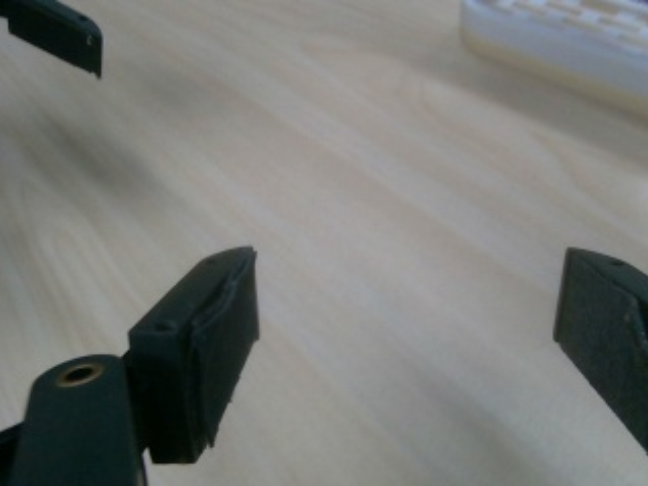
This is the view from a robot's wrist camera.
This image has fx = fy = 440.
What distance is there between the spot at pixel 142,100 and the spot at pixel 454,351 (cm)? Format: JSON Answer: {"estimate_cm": 24.1}
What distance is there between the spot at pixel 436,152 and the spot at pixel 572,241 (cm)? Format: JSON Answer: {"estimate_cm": 7.5}
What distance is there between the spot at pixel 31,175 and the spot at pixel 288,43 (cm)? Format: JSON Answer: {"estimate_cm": 17.0}
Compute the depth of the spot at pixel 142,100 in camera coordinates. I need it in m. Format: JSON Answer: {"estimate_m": 0.284}
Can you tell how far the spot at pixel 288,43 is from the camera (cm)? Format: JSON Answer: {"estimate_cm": 28.7}
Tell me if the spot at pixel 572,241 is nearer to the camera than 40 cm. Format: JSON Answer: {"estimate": true}
